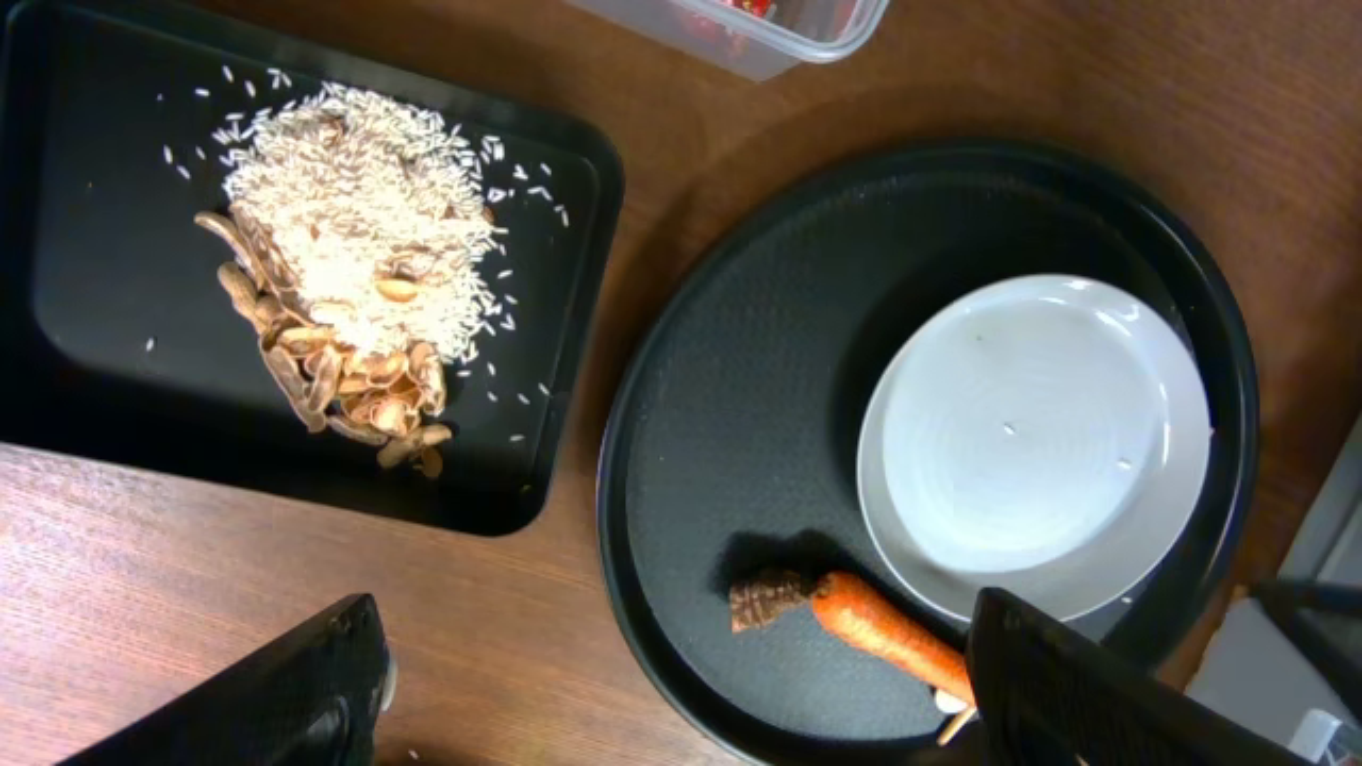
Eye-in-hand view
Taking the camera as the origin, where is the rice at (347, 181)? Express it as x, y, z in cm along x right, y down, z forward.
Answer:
(-14.7, -8.9, 30.1)
